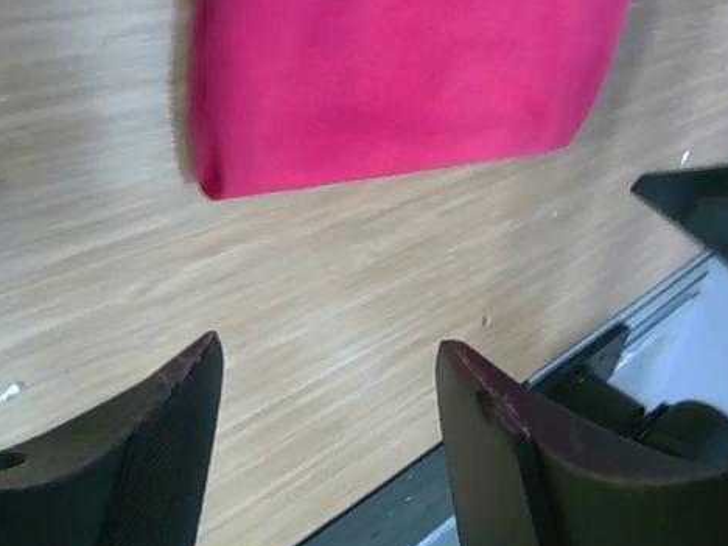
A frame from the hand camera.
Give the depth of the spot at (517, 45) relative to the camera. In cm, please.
24.8 cm
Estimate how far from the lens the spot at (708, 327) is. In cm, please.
75.5 cm
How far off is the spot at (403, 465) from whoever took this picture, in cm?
40.9 cm
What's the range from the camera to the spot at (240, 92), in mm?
179 mm
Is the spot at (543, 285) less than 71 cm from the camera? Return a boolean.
true
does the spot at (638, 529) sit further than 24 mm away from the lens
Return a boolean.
true
